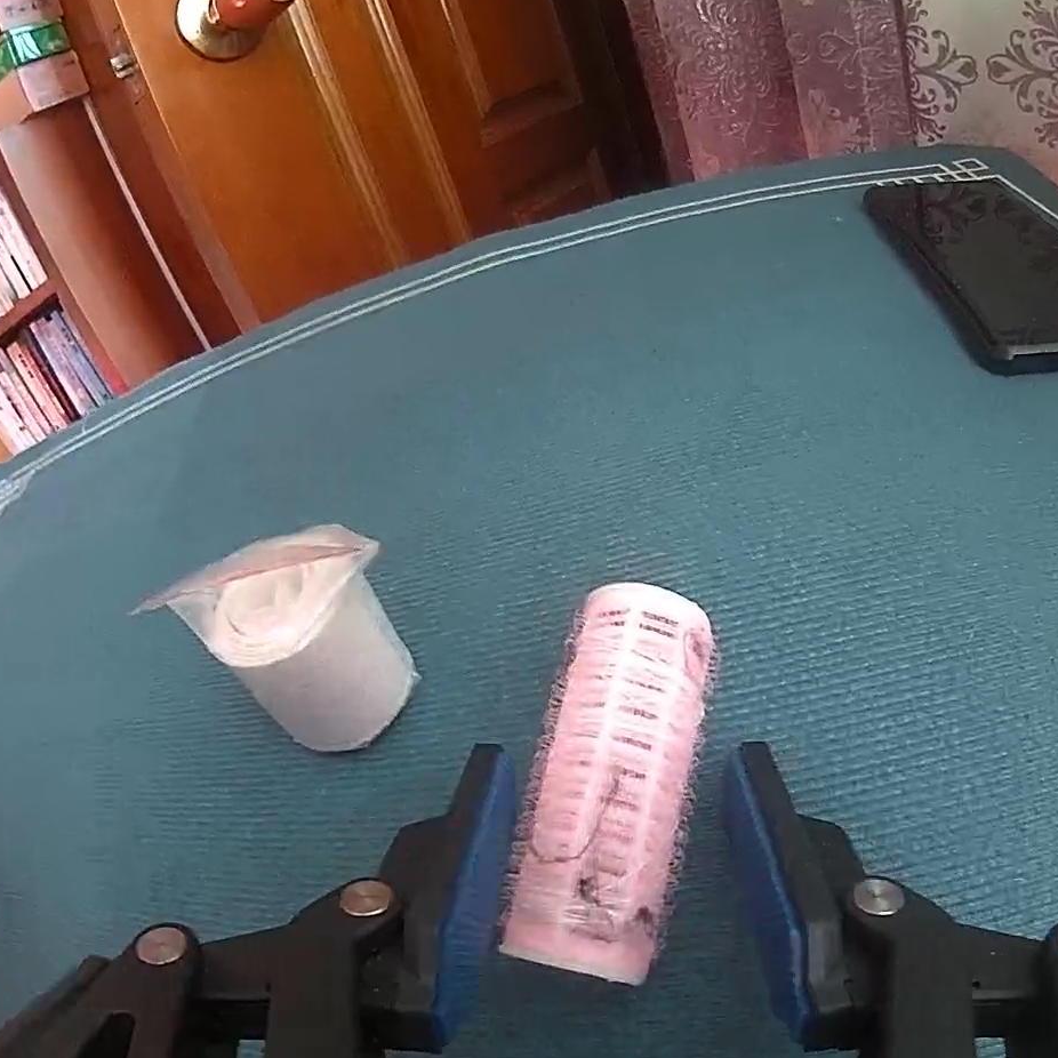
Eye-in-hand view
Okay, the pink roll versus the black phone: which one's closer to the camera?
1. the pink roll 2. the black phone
1

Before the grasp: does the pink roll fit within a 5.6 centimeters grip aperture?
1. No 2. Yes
2

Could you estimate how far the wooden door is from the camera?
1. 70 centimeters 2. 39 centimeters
2

